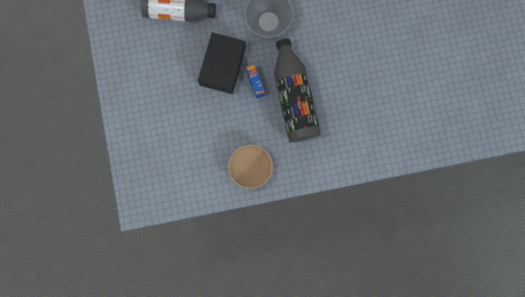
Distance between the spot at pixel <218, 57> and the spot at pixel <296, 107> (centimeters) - 19.0 centimetres
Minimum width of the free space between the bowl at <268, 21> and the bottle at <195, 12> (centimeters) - 6.3 centimetres
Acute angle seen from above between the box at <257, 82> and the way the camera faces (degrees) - 20°
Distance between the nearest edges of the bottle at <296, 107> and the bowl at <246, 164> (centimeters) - 4.7 centimetres
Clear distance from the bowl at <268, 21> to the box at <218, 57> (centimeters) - 2.4 centimetres
